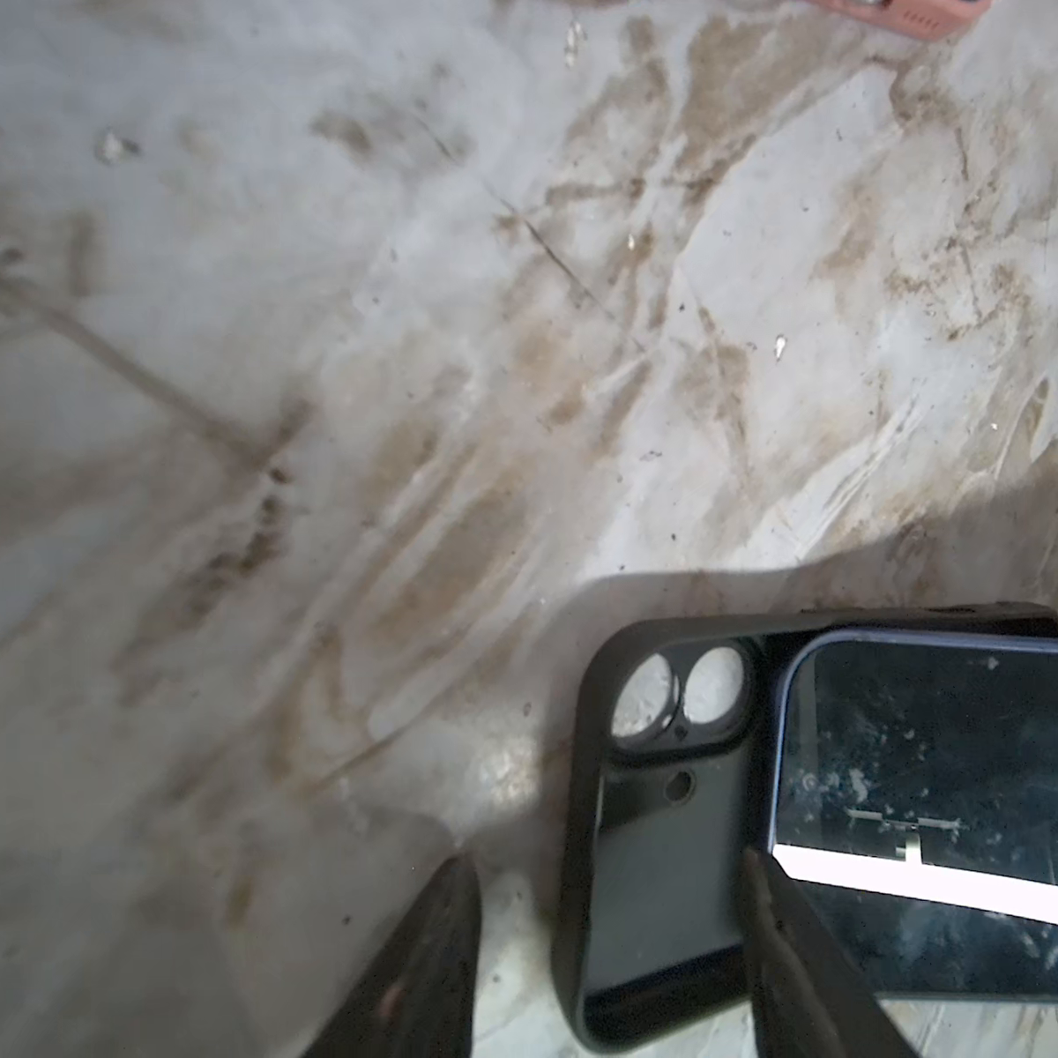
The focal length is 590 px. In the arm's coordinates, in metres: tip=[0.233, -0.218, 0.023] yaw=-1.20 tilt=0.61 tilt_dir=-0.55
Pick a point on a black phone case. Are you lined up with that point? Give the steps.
Black phone case: at (665, 802)
Where the gripper would land if lowered straight down: (581, 866)
Gap right in the picture ≈ 0.020 m
Gap up in the picture ≈ 0.005 m
Picture right, in the arm's axes = (cos(yaw), sin(yaw)) = (cos(-1.20), sin(-1.20)) = (0.362, -0.932)
Picture up, in the arm's axes = (-sin(yaw), cos(yaw)) = (0.932, 0.362)
Move = gap right · picture right + gap up · picture up = 0.020 · (0.362, -0.932) + 0.005 · (0.932, 0.362) = (0.012, -0.017) m
Target = tip + move = (0.233, -0.218) + (0.012, -0.017) = (0.245, -0.235) m
Length of the move = √(0.012² + (-0.017)²) = 0.021 m
Lined up (within 0.02 m)? 0.021 ≥ 0.02, so no
